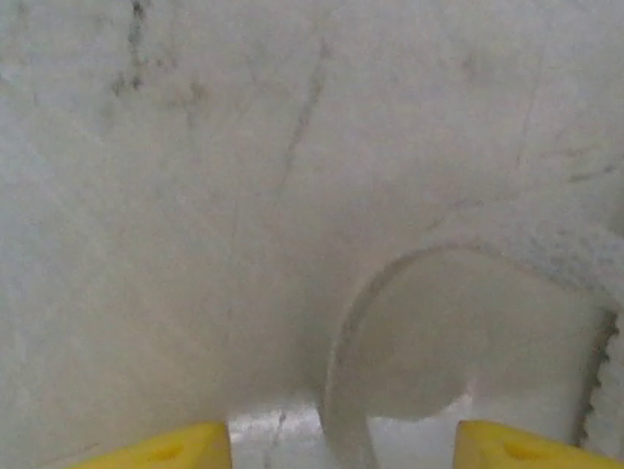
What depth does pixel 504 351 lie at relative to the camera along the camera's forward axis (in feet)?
0.32

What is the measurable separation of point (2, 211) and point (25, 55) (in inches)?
0.82

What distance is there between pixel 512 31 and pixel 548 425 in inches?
2.68

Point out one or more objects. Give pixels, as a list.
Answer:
- lace strand (544, 258)

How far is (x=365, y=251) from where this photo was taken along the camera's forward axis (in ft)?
0.29

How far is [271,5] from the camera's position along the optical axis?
0.08 m

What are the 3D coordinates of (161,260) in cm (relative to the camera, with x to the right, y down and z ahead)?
(-2.1, 0.4, 8.6)

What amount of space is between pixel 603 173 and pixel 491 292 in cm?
2.6

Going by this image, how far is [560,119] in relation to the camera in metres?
0.09

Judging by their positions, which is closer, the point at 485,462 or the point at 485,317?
the point at 485,462

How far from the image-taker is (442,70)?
0.273 ft

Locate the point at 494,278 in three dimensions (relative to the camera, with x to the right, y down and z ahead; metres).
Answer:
(0.029, 0.007, 0.094)

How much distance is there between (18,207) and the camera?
0.265 feet

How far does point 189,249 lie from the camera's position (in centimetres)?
8.6

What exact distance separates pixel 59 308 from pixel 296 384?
3.7 centimetres

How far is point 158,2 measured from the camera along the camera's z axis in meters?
0.08
